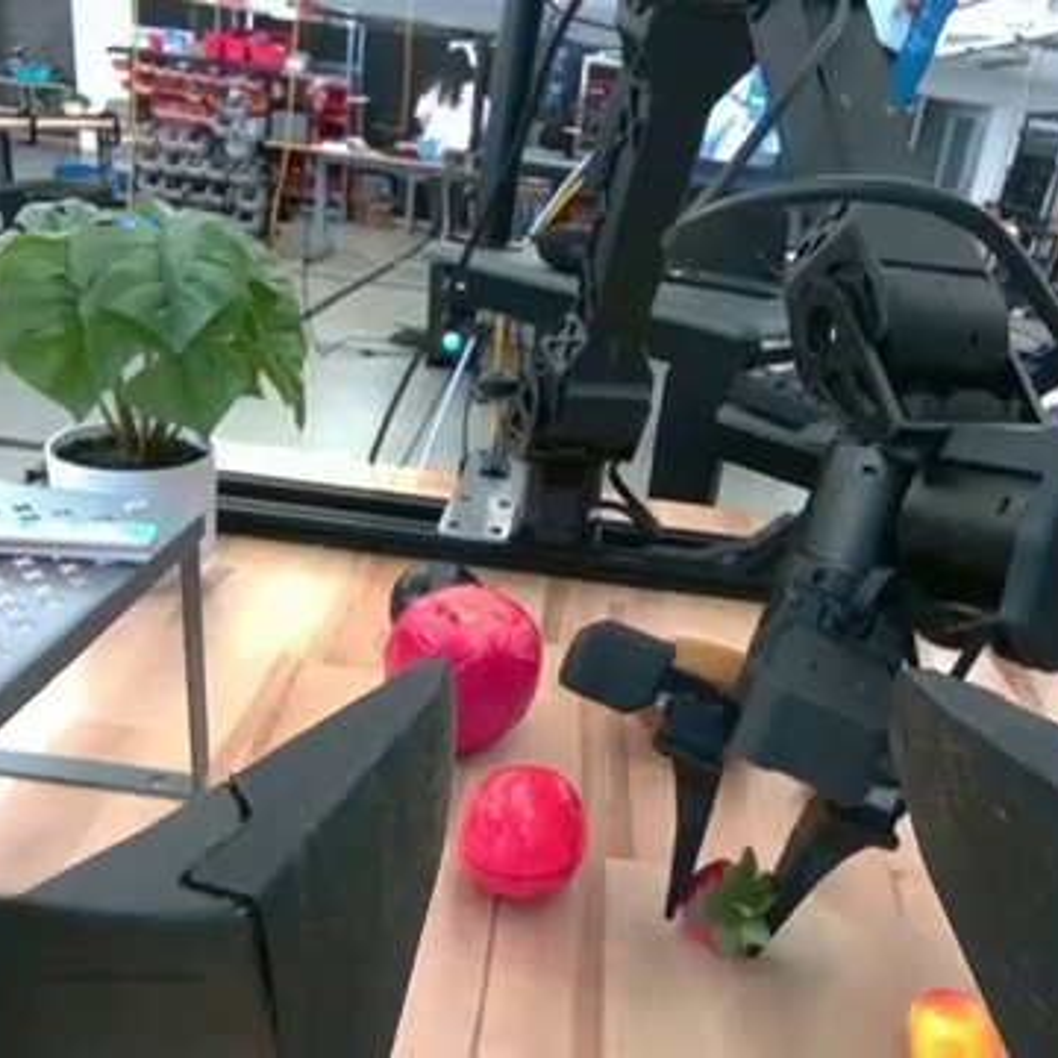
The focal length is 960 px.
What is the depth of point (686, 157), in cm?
53.6
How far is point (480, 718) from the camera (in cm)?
46.1
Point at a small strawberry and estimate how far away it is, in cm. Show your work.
Location: (730, 891)
Endpoints: (730, 862), (730, 956)
Apparent span = 956 - 862 = 94 px
Real span ~ 3.5 cm
Distance from the camera = focal length * real span / apparent span = 960 * 3.5 / 94 = 35.7 cm
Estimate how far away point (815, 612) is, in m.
0.339
